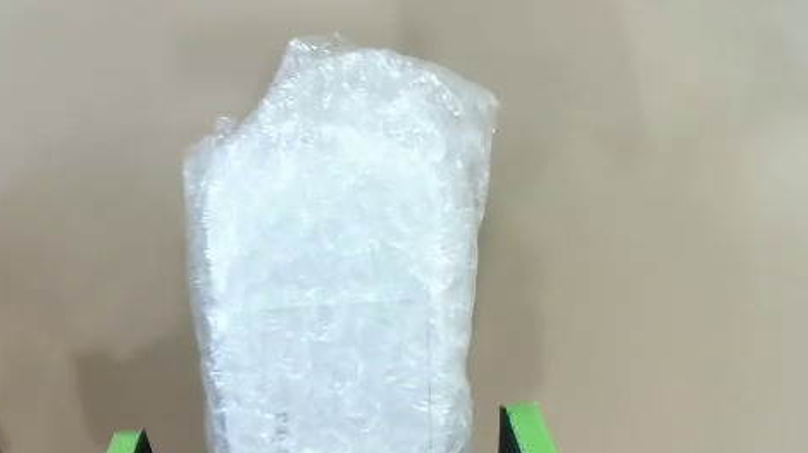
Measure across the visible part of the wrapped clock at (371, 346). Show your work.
Real size ≈ 5.5 cm
Endpoints: (199, 338), (467, 351)
Size in pixels = sqrt((467 - 199)^2 + (351 - 338)^2) = 268 px
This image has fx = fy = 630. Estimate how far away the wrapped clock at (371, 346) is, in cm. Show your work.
Depth = focal length * real size / size in pixels = 630 * 5.5 / 268 = 12.9 cm
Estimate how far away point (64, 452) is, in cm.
20.8
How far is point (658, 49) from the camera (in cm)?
18.7
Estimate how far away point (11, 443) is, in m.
0.207
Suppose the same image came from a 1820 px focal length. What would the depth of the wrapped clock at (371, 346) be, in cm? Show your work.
Depth = focal length * real size / size in pixels = 1820 * 5.5 / 268 = 37.4 cm
